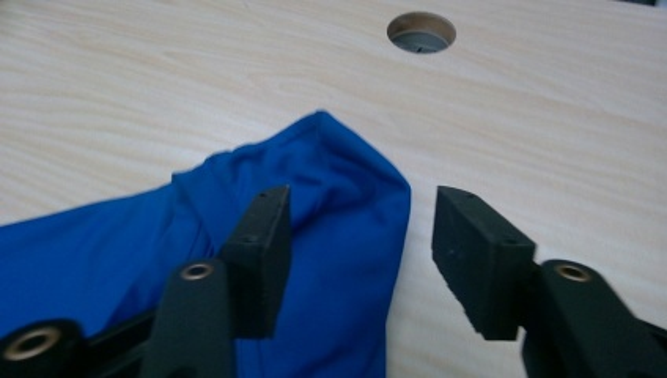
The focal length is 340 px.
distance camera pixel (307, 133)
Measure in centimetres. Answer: 20.4cm
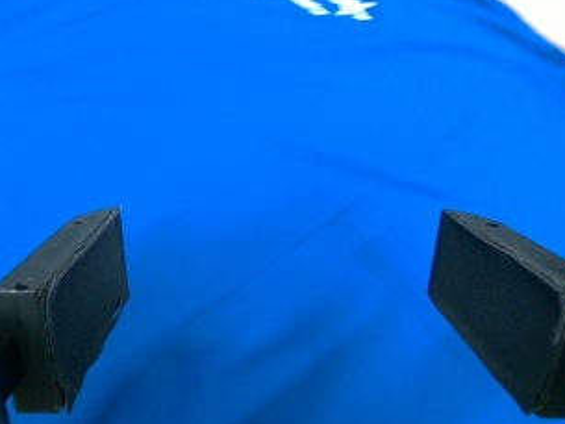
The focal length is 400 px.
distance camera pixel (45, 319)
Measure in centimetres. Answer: 6.1cm
